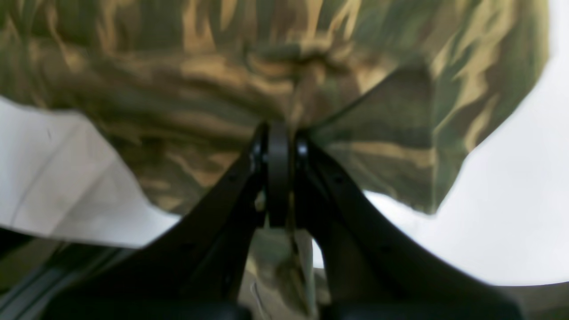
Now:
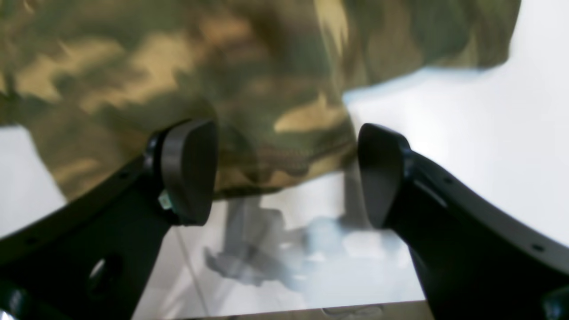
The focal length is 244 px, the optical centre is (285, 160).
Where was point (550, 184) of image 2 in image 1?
[467, 221]
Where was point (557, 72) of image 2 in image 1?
[497, 164]
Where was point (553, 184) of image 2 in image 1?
[468, 222]
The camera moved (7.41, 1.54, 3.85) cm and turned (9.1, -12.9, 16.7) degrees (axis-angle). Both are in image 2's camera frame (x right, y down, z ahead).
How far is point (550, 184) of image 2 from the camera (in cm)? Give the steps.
Match in image 1: (467, 221)
Lens distortion: too large to triangulate
Estimated depth ≈ 11.3 cm
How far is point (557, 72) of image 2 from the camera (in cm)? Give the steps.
Match in image 1: (497, 164)
Lens distortion: too large to triangulate
Estimated depth ≈ 10.4 cm
